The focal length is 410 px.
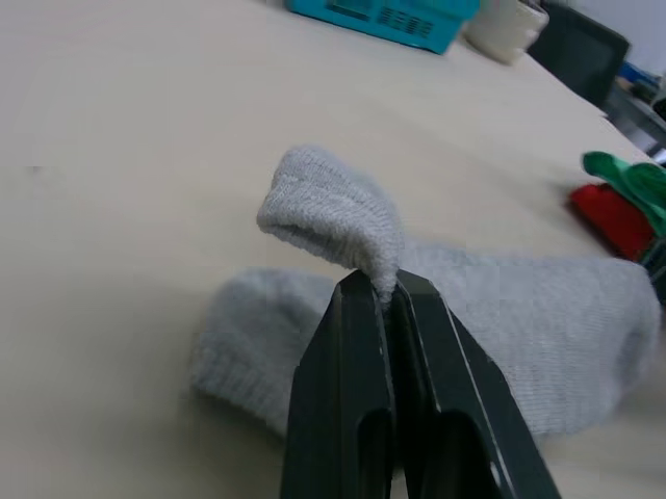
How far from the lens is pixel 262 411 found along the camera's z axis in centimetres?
10.5

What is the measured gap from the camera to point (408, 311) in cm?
7.1

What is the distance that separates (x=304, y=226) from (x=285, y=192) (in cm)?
1.0

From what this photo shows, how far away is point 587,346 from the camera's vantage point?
0.441 ft

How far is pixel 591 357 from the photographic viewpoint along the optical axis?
0.14 m

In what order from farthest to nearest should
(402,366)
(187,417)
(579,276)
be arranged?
(579,276), (187,417), (402,366)

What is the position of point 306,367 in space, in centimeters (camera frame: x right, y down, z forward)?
(-0.4, 1.9, 6.5)

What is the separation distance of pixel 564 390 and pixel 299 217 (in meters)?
0.10

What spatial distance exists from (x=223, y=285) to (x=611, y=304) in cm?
13.8

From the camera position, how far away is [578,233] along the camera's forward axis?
0.31 m

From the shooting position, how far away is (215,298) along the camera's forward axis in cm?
13.4

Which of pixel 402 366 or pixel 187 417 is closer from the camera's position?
pixel 402 366

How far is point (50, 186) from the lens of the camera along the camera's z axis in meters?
0.15

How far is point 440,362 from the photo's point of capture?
0.06 m

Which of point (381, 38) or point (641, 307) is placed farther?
point (381, 38)

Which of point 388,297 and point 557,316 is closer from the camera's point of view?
point 388,297

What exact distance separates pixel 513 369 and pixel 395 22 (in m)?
0.43

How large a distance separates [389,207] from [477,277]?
0.189ft

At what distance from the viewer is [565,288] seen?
0.14 m

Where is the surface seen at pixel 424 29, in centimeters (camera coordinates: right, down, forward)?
(10.4, -24.9, 46.2)

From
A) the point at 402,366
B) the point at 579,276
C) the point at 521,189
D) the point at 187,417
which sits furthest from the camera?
the point at 521,189

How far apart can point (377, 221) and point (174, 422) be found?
0.07 meters

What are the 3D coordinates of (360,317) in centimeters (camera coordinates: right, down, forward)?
(0.5, 1.2, 6.9)
